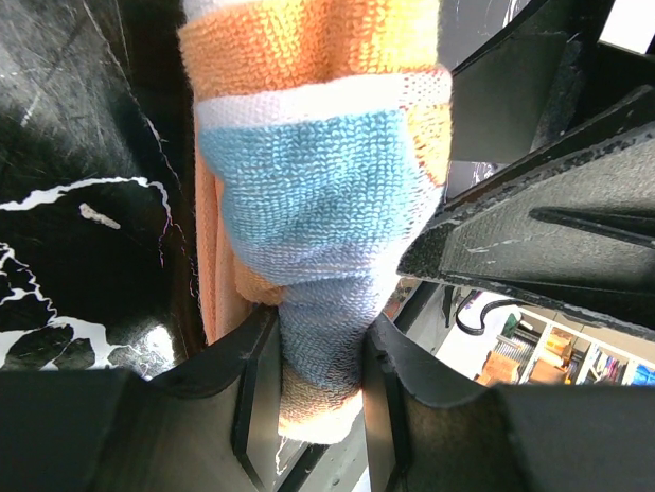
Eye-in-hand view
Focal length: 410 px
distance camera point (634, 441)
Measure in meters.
0.031
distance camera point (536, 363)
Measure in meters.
3.939
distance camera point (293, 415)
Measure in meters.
0.126
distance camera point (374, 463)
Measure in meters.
0.082
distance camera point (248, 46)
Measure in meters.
0.074
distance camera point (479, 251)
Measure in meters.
0.102
